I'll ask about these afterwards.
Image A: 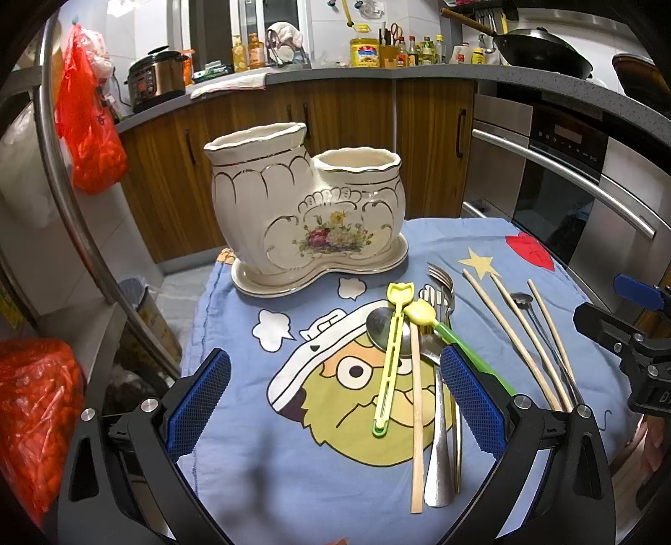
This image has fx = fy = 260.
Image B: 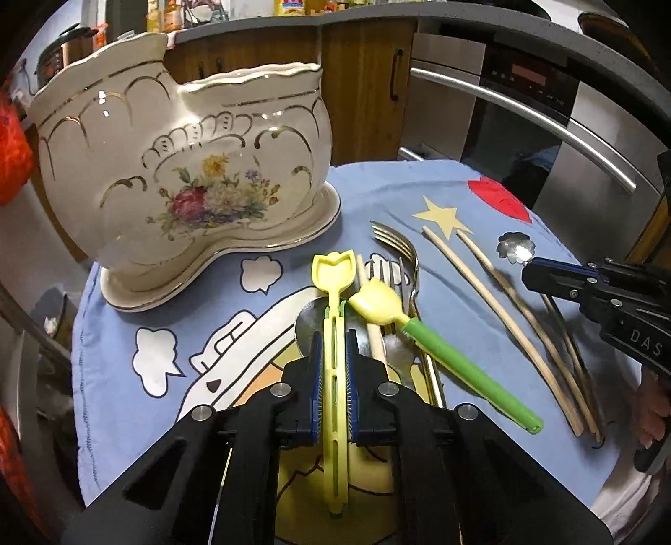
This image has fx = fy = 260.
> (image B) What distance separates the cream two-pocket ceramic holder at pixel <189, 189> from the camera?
Estimated at 10 cm.
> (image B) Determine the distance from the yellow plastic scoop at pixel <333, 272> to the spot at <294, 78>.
Around 11 cm, point to point.
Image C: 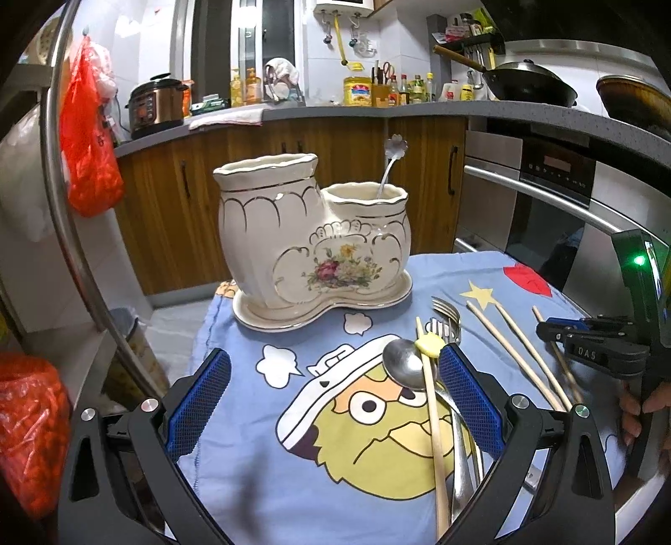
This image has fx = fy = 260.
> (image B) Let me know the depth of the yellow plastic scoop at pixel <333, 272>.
About 15 cm from the camera.
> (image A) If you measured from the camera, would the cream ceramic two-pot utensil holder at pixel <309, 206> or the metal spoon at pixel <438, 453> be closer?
Closer: the metal spoon
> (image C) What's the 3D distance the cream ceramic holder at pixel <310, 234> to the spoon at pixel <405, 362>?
roughly 12 cm
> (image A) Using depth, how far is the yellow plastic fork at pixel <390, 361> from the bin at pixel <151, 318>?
About 74 cm apart.
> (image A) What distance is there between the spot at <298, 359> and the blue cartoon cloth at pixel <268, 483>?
Looks like 10 cm.
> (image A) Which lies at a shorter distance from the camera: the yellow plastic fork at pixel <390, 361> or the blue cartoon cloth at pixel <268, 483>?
The nearer one is the blue cartoon cloth.
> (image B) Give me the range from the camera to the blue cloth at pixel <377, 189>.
Somewhere near 22 cm.
